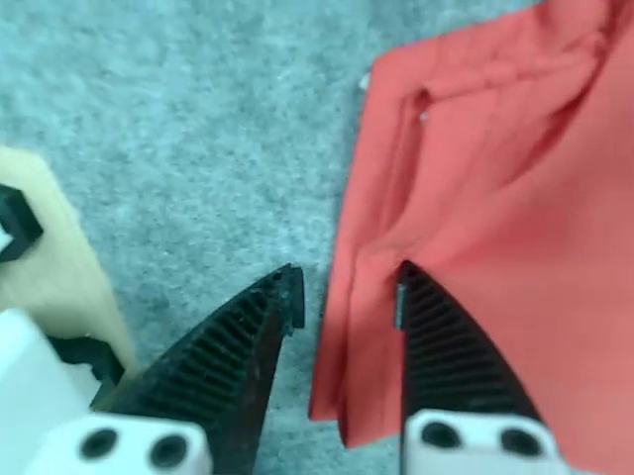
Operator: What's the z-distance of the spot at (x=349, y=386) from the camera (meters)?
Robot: 0.132
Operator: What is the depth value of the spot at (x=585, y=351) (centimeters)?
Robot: 12.8
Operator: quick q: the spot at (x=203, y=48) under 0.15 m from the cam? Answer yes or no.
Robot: yes
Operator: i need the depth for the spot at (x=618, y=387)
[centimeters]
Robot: 13.4
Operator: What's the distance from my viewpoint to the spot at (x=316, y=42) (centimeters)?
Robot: 9.2
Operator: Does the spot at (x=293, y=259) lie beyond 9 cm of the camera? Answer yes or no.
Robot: yes
